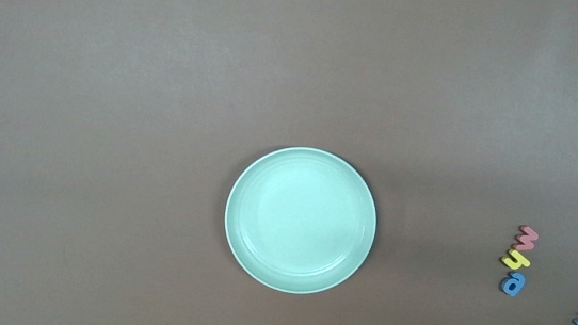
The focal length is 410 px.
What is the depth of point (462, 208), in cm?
56.8
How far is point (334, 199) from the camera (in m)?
0.56
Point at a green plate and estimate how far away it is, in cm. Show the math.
Location: (300, 222)
Opposite edges: (224, 220), (376, 220)
Span in the image = 376 - 224 = 152 px
True span: about 20.1 cm
Distance = focal length * true span / span in the image = 410 * 20.1 / 152 = 54.2 cm
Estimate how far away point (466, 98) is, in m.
0.54
